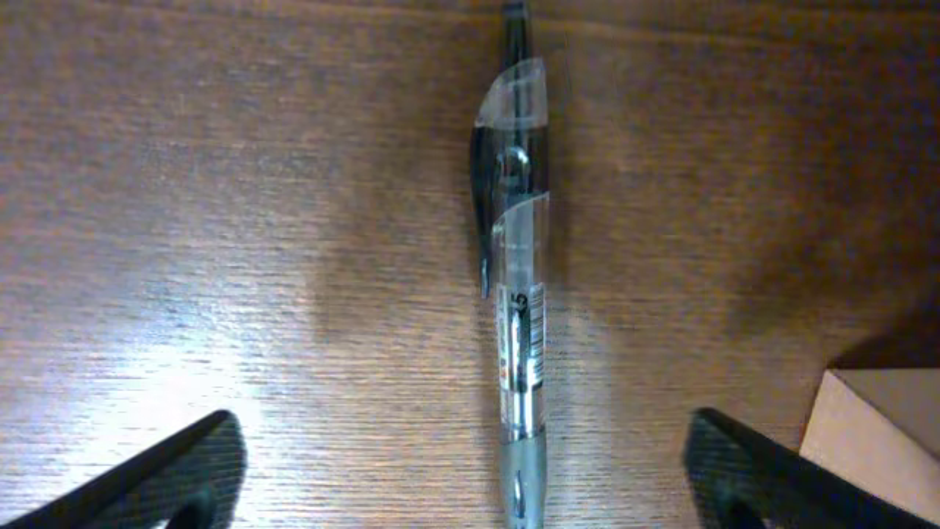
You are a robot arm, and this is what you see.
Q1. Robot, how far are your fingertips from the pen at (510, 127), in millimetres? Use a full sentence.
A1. Distance from the claw tips to the pen at (510, 127) is estimated at 61mm.

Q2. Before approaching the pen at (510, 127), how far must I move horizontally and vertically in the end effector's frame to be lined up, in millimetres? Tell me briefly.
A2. It's 8mm right and 56mm up in the gripper's frame.

